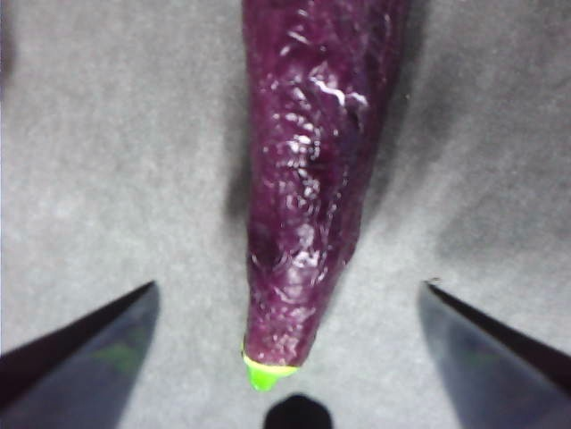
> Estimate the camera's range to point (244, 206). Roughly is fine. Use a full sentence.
Point (244, 206) is at a depth of 15 cm.
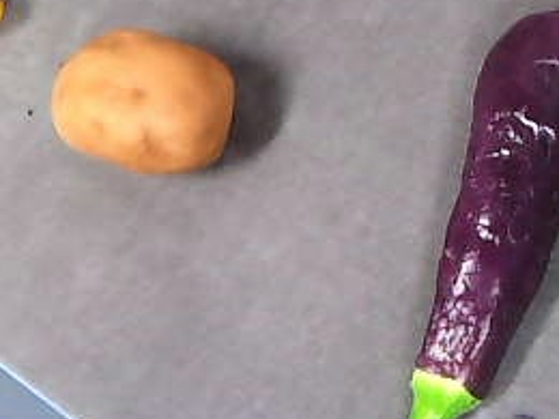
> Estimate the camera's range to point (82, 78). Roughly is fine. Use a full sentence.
Point (82, 78) is at a depth of 42 cm.
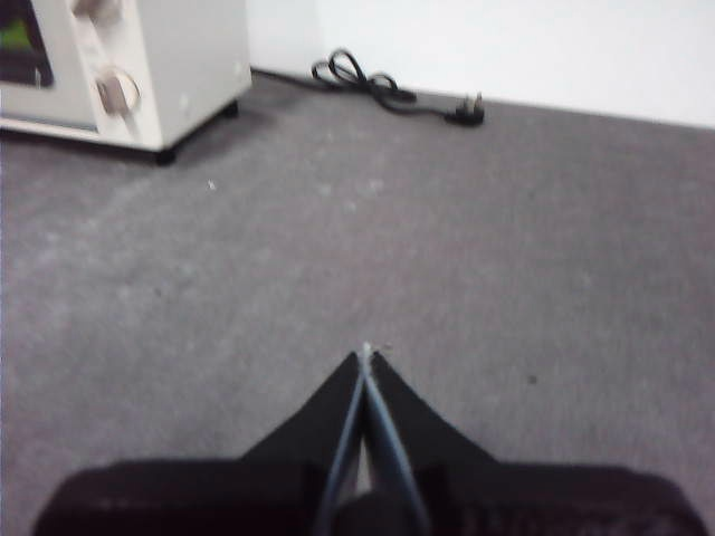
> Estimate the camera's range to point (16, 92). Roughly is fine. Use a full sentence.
Point (16, 92) is at a depth of 46 cm.
